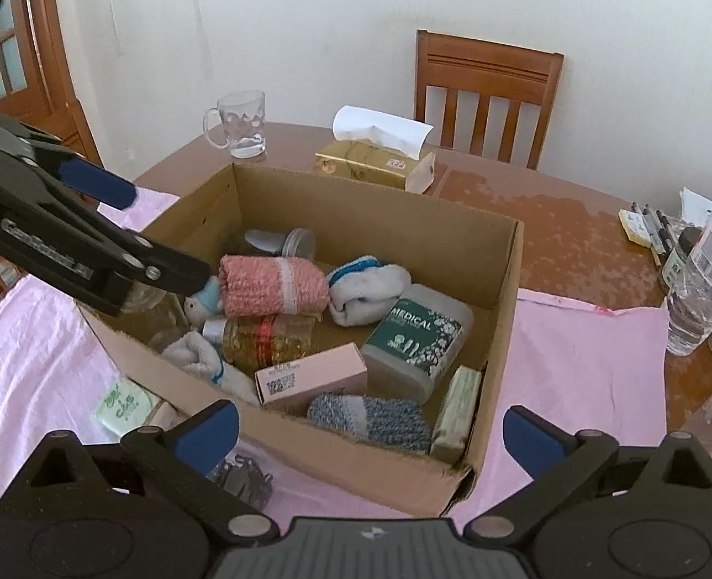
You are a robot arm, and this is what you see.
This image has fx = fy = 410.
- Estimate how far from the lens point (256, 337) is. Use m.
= 0.308
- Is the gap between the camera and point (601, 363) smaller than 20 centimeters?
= no
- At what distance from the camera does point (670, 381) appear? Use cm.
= 31.2
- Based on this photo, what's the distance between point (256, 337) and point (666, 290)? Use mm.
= 464
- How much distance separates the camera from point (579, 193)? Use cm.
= 55.8
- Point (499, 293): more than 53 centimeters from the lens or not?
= no
